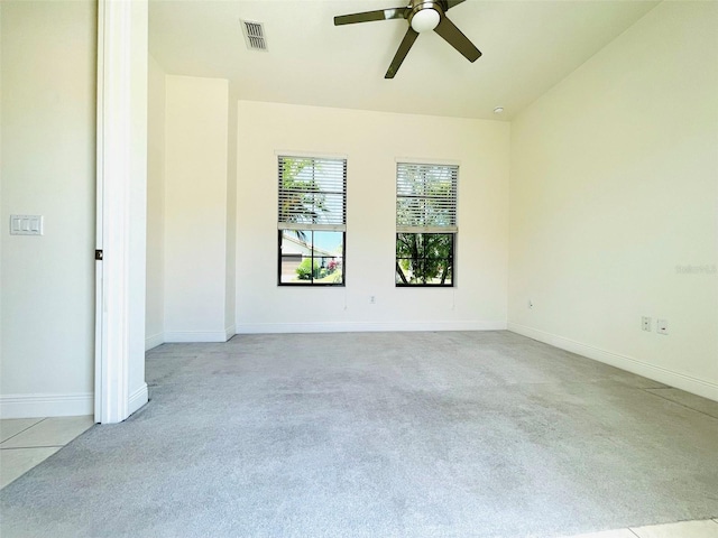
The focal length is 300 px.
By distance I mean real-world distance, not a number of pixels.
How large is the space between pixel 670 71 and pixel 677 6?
47 cm

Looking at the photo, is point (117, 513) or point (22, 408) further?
point (22, 408)

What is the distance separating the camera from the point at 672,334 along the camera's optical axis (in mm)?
2379

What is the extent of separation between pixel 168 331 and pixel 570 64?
537cm

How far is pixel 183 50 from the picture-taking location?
9.82 feet

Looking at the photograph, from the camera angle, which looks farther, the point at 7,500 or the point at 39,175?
the point at 39,175

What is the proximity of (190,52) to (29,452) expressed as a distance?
11.4 ft

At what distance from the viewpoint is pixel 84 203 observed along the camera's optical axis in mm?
1712

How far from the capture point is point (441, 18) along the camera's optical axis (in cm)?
224

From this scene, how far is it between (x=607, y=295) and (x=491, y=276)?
1.64m

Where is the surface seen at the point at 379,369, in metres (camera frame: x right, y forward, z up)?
(0.19, 2.65, -0.90)

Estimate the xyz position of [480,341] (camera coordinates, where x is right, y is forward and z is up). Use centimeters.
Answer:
(153, 373, -91)

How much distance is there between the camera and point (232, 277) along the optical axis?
3873 mm

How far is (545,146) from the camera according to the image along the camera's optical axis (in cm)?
377

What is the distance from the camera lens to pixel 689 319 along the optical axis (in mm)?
2270

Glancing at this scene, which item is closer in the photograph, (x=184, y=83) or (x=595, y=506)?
(x=595, y=506)

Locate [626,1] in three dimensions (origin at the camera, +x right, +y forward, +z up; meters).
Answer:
(2.17, 2.41, 2.17)

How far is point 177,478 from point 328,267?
124 inches

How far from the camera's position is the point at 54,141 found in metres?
1.68

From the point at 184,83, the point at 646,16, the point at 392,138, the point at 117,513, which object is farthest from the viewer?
the point at 392,138

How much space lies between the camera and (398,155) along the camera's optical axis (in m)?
4.30

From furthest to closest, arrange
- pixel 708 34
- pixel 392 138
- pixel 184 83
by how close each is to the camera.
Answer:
pixel 392 138 > pixel 184 83 > pixel 708 34

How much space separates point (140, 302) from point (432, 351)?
2.67m
